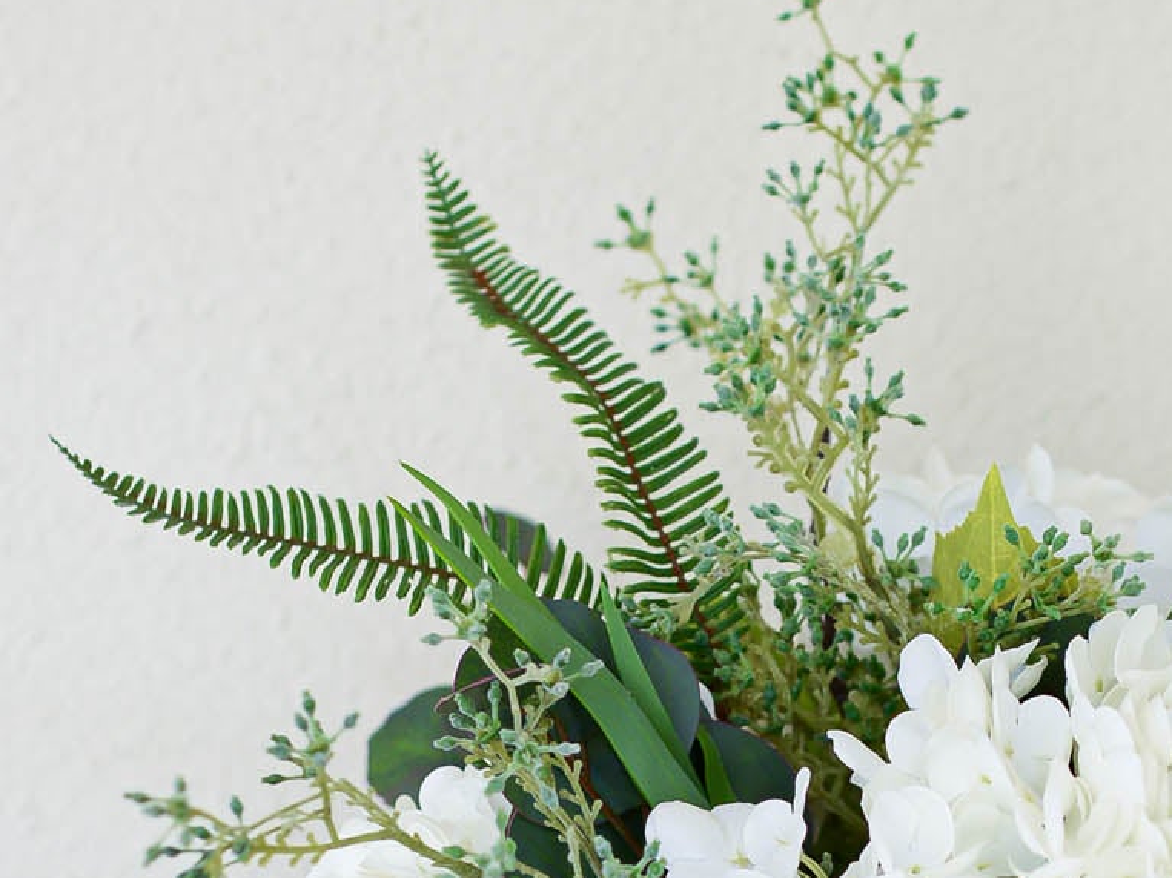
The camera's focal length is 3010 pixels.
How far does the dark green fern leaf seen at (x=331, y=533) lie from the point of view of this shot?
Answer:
32 inches
